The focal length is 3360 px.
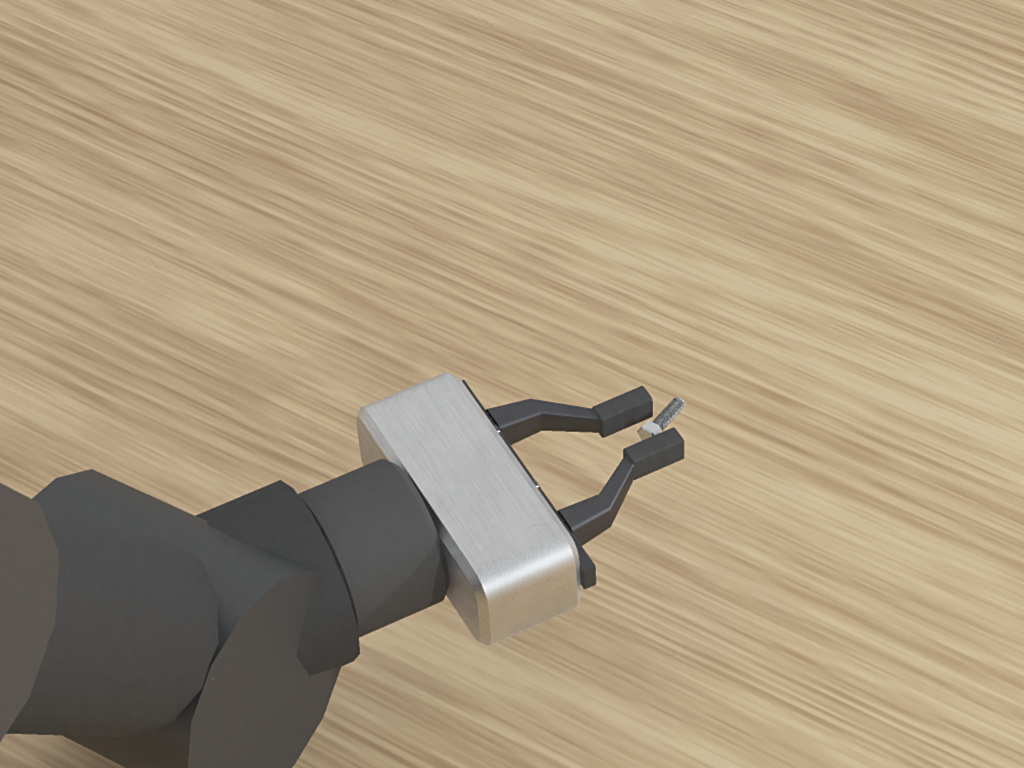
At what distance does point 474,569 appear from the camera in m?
1.317

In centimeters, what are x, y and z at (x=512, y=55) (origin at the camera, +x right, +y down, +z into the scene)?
(0.0, -17.5, 179.1)

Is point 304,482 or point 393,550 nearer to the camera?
point 393,550

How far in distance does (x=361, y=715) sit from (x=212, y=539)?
0.431ft

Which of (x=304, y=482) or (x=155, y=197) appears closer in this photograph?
(x=304, y=482)

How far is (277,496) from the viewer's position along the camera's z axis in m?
1.327

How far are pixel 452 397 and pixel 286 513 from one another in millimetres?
99

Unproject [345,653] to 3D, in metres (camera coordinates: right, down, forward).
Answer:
(-0.066, 0.107, 1.328)

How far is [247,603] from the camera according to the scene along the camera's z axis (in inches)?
50.00

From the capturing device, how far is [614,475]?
136.7 centimetres

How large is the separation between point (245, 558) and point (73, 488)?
8.1 centimetres

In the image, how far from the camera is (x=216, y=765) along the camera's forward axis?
1289 millimetres

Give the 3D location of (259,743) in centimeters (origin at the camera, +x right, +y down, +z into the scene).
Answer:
(-9.9, 14.0, 131.2)

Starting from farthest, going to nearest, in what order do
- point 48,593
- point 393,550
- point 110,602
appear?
point 393,550 > point 110,602 > point 48,593

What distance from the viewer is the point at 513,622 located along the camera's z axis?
1333mm

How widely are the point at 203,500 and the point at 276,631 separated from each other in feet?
0.731

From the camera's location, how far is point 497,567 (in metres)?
1.317

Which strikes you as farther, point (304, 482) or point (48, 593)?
point (304, 482)

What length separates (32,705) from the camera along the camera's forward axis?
107.5 centimetres

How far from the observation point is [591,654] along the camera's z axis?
142.4 cm

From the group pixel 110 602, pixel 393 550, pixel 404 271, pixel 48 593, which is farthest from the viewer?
pixel 404 271

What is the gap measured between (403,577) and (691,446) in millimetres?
244

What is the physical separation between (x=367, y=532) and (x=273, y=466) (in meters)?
0.207
